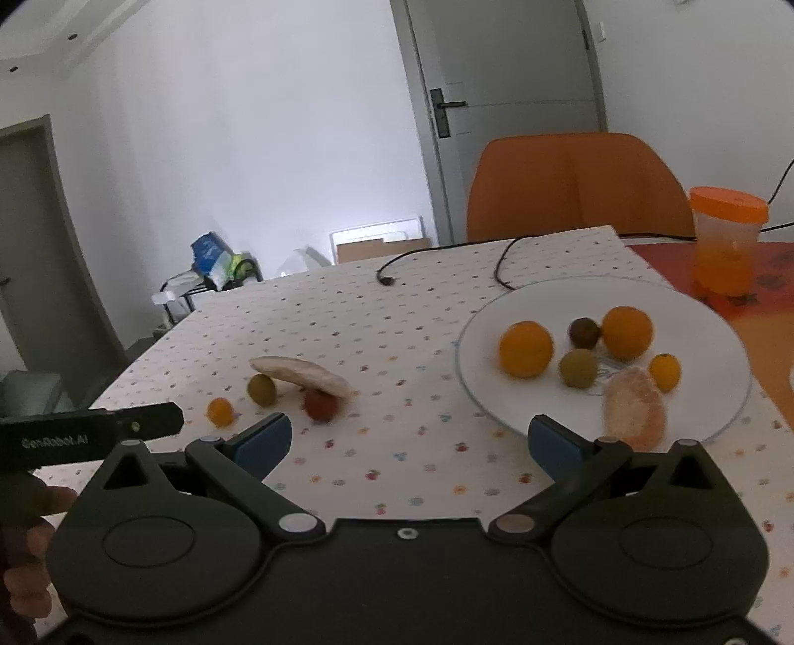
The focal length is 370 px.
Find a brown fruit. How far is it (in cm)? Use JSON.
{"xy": [321, 406], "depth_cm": 26.1}
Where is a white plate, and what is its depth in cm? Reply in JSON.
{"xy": [709, 397], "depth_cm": 17.0}
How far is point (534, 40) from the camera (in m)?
1.22
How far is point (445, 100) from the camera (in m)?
1.42
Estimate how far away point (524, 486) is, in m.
0.18
